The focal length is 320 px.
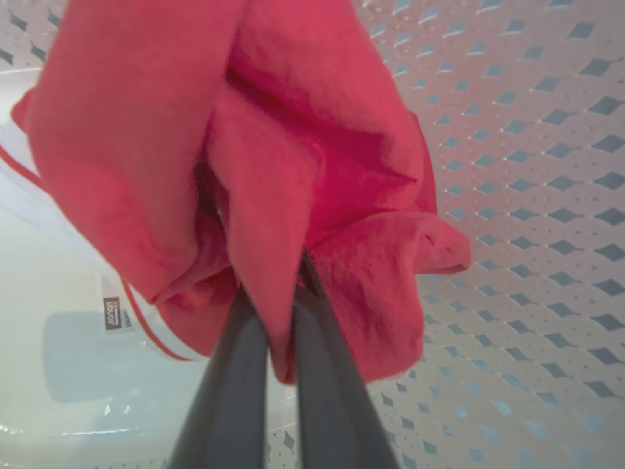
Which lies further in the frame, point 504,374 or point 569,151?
point 504,374

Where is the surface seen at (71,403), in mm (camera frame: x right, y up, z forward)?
(-115, -81, 141)

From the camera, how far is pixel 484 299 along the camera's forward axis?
0.524ft

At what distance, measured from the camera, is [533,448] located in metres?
0.13

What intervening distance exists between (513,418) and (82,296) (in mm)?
200

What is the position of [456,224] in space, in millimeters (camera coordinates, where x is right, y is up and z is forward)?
(73, 5, 166)

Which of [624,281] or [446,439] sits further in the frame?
[446,439]

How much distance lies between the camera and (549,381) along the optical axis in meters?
0.13

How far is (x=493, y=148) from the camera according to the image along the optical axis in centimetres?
13.8

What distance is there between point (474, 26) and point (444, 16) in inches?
0.45

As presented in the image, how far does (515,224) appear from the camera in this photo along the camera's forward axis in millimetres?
140

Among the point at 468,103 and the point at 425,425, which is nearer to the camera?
the point at 468,103

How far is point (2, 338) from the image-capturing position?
130 mm

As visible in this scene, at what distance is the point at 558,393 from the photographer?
0.13 metres

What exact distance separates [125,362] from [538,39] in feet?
0.70

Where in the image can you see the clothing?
[290,162]

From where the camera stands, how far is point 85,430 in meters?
0.14

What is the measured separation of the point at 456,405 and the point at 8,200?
229 mm
